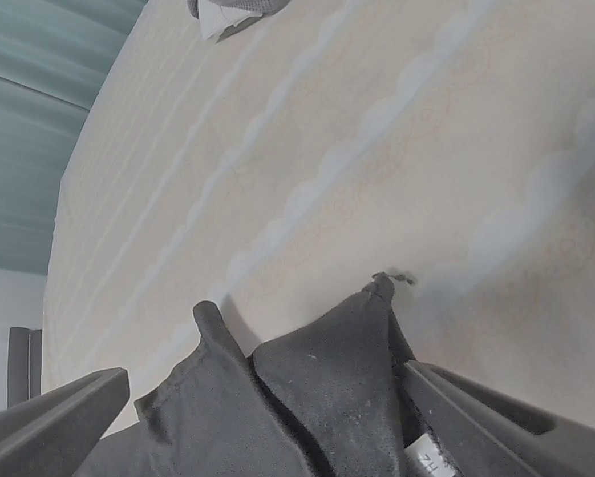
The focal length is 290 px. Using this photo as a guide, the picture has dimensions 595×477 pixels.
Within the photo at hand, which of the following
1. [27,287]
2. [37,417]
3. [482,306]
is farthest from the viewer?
[27,287]

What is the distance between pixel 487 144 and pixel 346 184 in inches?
2.57

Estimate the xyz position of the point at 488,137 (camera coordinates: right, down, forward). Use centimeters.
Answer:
(7.6, -3.8, 10.4)

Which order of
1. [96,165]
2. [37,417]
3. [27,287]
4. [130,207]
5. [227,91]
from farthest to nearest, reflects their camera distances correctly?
[27,287] → [96,165] → [130,207] → [227,91] → [37,417]

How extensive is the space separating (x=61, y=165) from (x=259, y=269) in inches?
73.81

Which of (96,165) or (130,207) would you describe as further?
(96,165)

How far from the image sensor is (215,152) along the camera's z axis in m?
0.224

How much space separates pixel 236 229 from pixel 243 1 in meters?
0.188

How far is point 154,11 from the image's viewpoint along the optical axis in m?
0.628

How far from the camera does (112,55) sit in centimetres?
107.3

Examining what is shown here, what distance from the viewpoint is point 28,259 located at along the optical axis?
5.762 ft

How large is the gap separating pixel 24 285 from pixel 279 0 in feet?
8.556

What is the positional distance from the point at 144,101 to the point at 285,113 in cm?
36.8

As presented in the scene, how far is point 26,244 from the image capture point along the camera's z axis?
1.660 meters

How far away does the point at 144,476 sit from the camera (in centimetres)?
20.7

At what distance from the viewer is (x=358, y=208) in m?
0.137

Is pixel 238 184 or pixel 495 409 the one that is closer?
pixel 495 409

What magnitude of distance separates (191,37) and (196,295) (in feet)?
1.143

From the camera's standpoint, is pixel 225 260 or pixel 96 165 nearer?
pixel 225 260

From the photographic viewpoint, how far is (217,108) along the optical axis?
23.6 centimetres

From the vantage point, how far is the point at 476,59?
10.8cm

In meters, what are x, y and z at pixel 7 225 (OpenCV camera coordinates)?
(-2.003, -0.069, 1.462)

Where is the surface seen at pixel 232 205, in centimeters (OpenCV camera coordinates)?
(-4.4, -2.2, 19.5)
